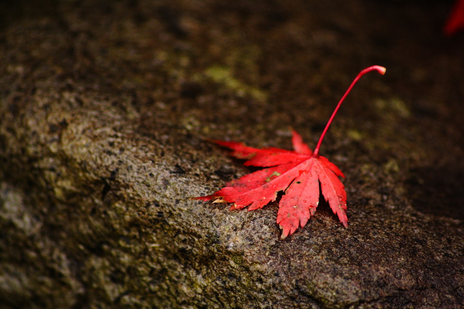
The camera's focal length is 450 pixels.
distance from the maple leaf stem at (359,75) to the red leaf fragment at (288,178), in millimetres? That's roughly 48 mm.
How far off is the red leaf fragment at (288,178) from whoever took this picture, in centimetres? 17.1 cm from the camera.
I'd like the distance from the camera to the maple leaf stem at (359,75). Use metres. Its depth is about 0.170 m.
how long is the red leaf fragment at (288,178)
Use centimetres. Estimated 8.7 cm.
